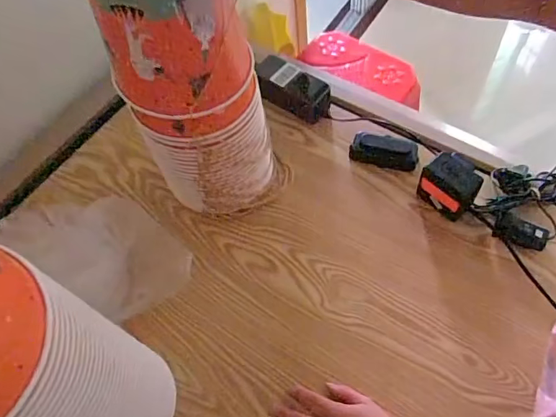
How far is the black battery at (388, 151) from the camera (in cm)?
70.7
